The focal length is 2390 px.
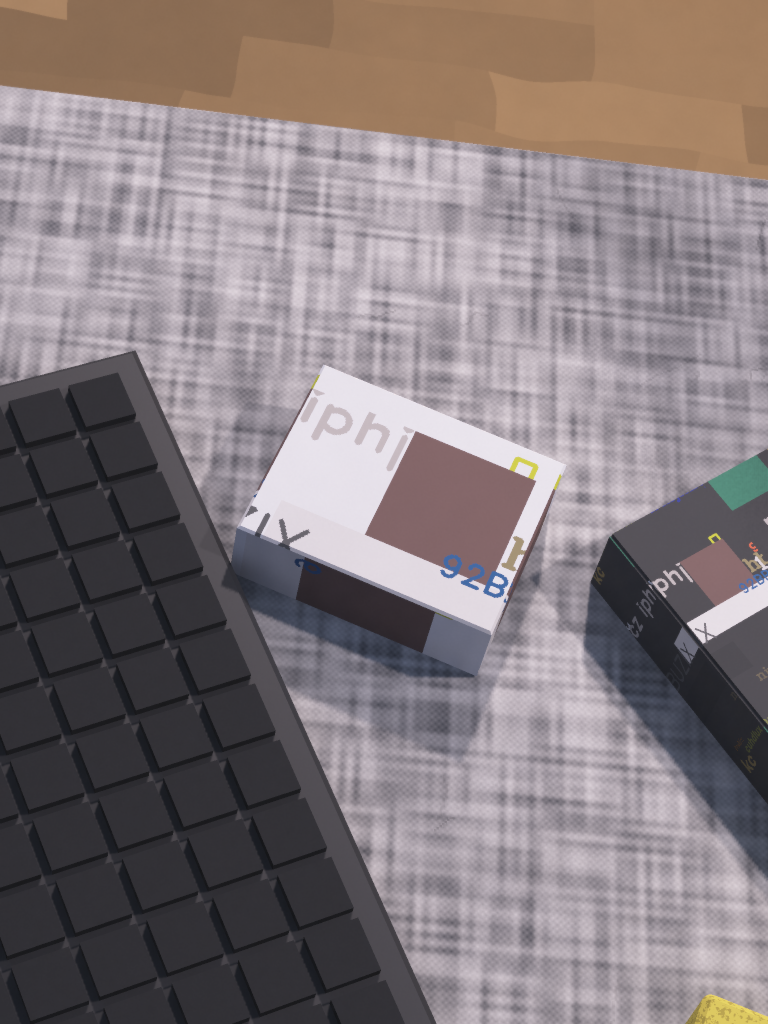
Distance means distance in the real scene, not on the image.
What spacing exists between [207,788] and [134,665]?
43mm

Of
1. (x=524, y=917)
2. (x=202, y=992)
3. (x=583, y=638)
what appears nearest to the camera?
(x=202, y=992)

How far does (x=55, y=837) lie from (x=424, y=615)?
126 millimetres

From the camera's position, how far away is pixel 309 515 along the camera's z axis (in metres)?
0.70

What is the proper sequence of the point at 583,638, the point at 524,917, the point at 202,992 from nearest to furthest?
1. the point at 202,992
2. the point at 524,917
3. the point at 583,638

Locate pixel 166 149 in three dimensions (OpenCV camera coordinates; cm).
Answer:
(-7.3, -12.2, 80.6)

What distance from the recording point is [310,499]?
70.8 cm

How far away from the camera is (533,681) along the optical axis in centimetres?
71.6

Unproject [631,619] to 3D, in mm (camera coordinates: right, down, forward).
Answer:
(75, 33, 726)

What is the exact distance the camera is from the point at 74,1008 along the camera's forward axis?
628 millimetres

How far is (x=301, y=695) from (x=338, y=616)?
0.03 m

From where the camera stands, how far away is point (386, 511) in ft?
2.33

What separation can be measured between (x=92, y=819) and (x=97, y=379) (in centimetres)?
14.7

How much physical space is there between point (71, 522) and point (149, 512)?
0.076 feet

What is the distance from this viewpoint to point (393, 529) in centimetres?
70.6

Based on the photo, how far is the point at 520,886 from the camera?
68.0 centimetres

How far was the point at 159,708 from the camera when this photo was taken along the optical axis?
0.68 metres

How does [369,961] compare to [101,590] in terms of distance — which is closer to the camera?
[369,961]

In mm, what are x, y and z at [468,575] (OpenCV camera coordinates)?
(25, 19, 702)

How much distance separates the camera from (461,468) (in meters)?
0.72

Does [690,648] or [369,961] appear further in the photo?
[690,648]

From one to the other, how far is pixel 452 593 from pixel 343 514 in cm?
4.0
